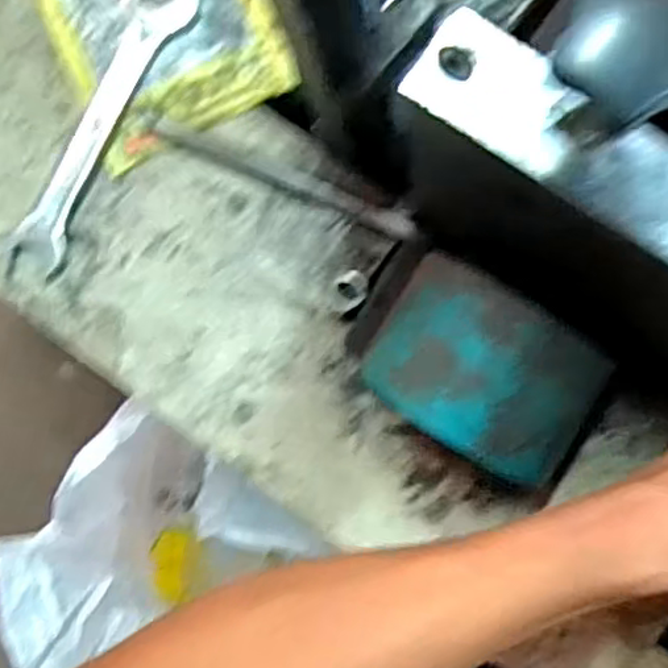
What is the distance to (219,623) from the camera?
280mm

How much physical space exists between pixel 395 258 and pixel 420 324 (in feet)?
0.223

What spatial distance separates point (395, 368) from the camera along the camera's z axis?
34.6 centimetres

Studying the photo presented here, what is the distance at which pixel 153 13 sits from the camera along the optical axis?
431 mm

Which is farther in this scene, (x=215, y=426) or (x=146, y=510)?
(x=146, y=510)

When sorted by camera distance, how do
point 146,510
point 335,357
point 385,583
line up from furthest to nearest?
point 146,510, point 335,357, point 385,583

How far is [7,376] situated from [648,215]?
1.352m

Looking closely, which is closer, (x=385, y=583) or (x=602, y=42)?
(x=602, y=42)

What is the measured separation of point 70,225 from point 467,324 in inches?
9.02

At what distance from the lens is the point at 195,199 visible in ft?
1.408

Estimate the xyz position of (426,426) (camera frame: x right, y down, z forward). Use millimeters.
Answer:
(39, 38, 333)

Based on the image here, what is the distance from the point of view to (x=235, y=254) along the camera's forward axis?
16.69 inches

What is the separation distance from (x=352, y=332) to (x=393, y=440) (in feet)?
0.193

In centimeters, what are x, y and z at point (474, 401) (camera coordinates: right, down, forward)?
(5.7, 2.7, 32.2)

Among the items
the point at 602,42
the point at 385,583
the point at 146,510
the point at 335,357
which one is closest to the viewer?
the point at 602,42

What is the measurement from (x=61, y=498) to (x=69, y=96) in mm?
276

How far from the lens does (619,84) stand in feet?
0.686

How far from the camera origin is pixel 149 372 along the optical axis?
0.424 metres

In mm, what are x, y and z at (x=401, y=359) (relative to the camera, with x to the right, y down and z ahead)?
(29, 10, 345)

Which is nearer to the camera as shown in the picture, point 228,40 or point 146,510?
point 228,40

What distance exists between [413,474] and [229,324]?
0.122 metres

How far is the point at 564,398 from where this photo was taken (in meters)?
0.329

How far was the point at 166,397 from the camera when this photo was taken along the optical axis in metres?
0.421
